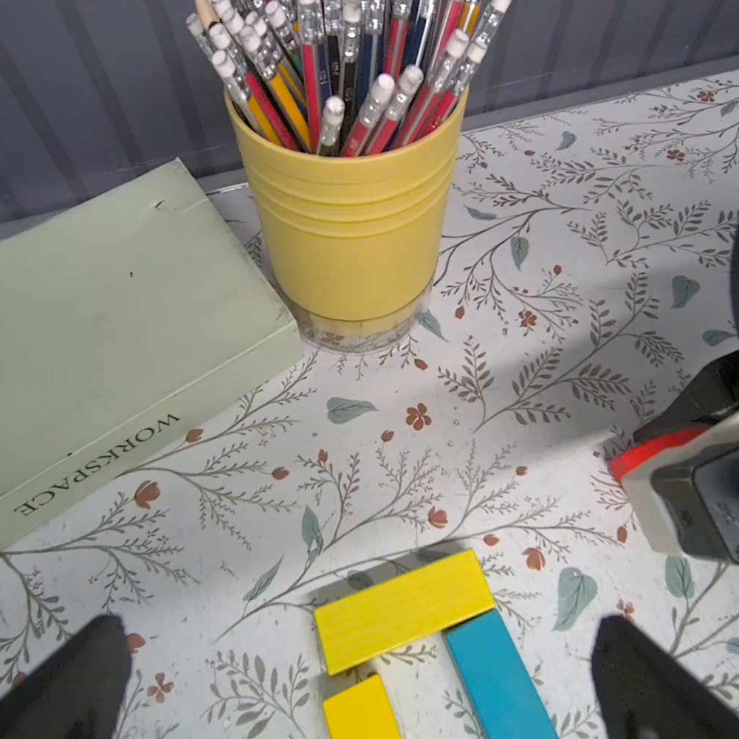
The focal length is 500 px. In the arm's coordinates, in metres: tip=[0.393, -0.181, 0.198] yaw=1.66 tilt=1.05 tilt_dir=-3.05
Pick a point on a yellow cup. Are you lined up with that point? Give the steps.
Yellow cup: at (346, 222)
Where the gripper would land, going straight down: (361, 679)
Offset right in the picture ≈ -0.005 m
Offset up in the picture ≈ 0.169 m
Picture right, in the arm's axes = (cos(yaw), sin(yaw)) = (cos(1.66), sin(1.66)) = (-0.089, 0.996)
Picture up, in the arm's axes = (-sin(yaw), cos(yaw)) = (-0.996, -0.089)
Move = offset right · picture right + offset up · picture up = -0.005 · (-0.089, 0.996) + 0.169 · (-0.996, -0.089) = (-0.168, -0.020) m
New position = tip + move = (0.393, -0.181) + (-0.168, -0.020) = (0.225, -0.201) m
Distance to move = √((-0.168)² + (-0.020)²) = 0.169 m
Lined up (within 0.02 m)? 0.169 ≥ 0.02, so no
